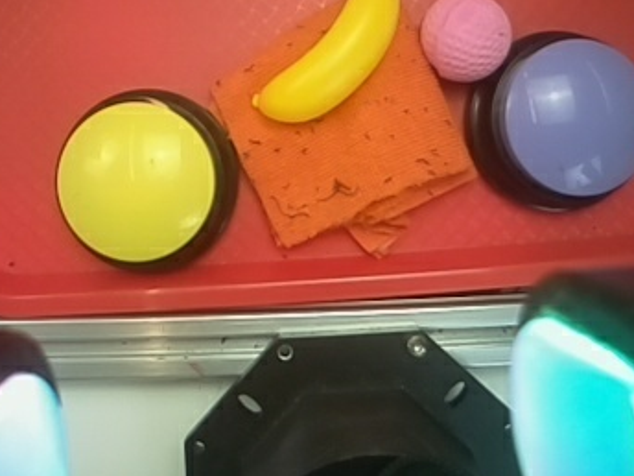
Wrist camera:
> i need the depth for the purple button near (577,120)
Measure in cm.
26.9 centimetres
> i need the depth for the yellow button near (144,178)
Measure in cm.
26.1 centimetres
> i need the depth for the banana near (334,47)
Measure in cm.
27.1 centimetres
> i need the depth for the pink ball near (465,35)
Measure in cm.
27.1 centimetres
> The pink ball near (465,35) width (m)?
0.039 metres
